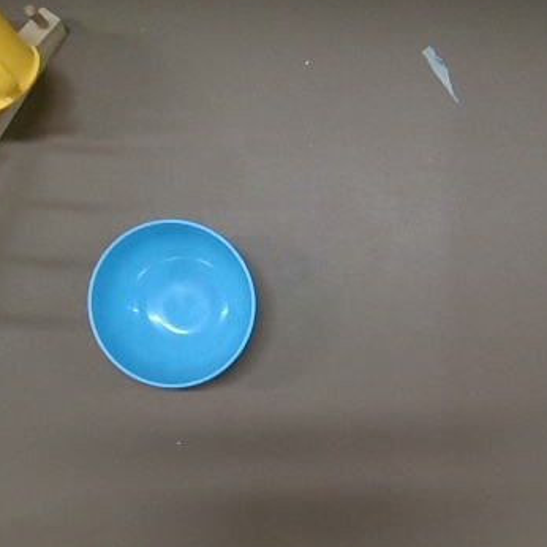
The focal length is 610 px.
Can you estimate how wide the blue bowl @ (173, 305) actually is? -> 13.7cm
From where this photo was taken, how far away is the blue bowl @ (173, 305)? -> 53.2cm
